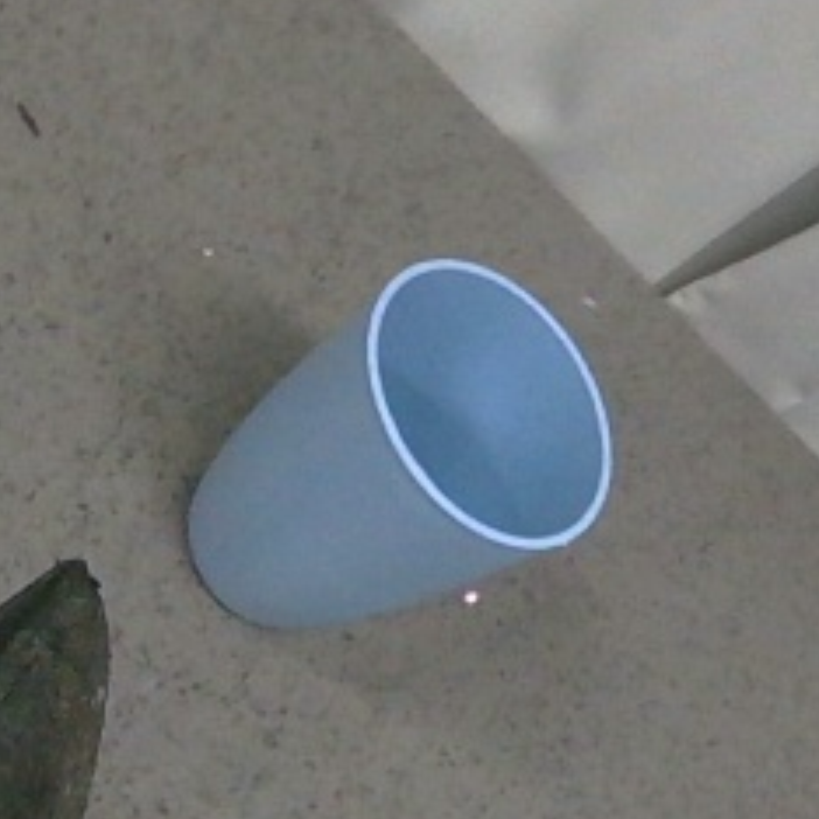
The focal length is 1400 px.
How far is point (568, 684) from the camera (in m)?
0.473
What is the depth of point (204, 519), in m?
0.376
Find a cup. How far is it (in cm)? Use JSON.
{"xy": [439, 505], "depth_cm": 31.2}
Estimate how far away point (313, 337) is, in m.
0.459
